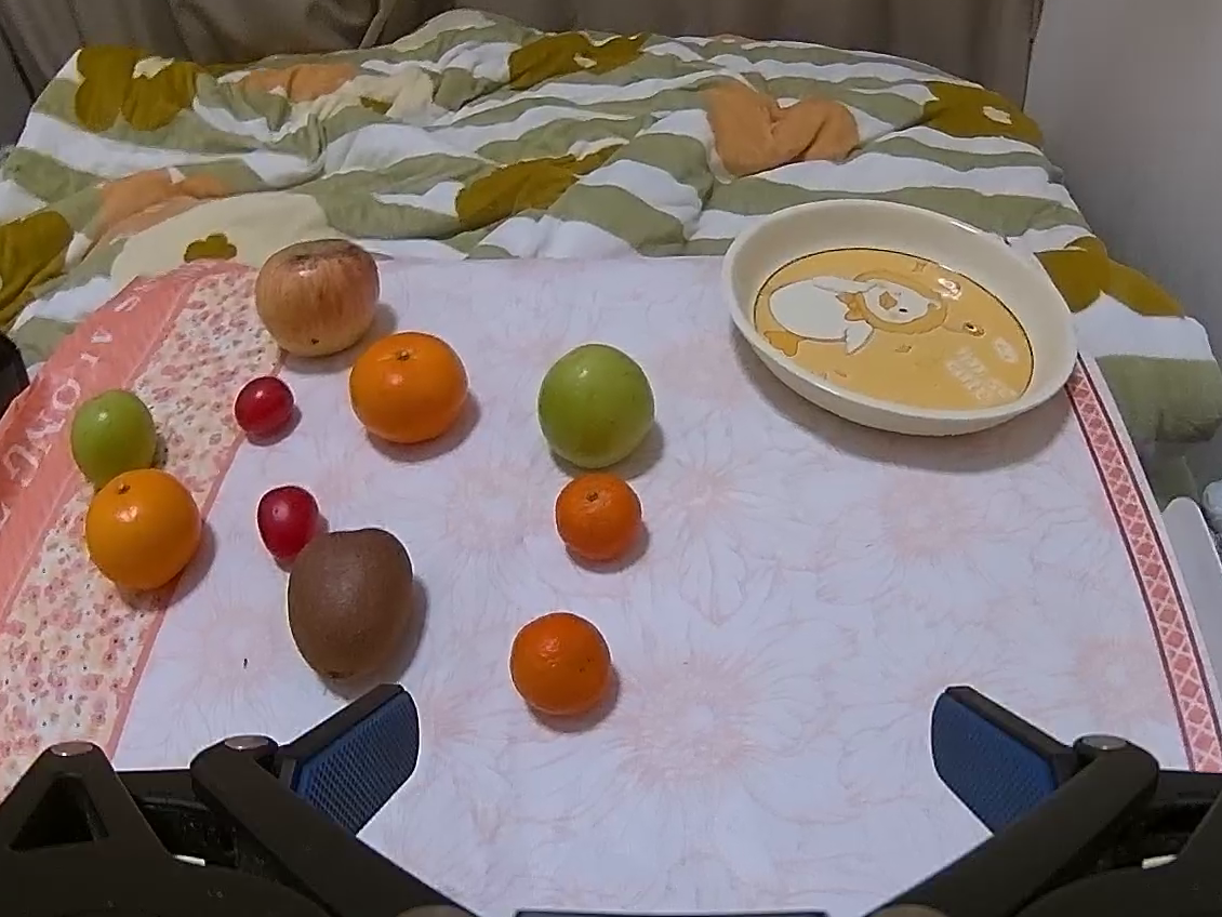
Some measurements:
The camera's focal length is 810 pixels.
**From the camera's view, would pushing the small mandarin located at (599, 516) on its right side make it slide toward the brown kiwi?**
yes

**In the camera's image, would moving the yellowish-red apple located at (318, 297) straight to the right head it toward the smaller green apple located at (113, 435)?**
no

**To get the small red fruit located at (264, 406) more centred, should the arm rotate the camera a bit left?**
yes

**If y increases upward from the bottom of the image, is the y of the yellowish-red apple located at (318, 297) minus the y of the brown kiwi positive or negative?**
positive

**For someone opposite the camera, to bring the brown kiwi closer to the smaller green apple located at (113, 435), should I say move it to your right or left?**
right

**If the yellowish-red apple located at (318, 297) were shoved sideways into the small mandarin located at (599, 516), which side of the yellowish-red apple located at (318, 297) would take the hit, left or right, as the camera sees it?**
right

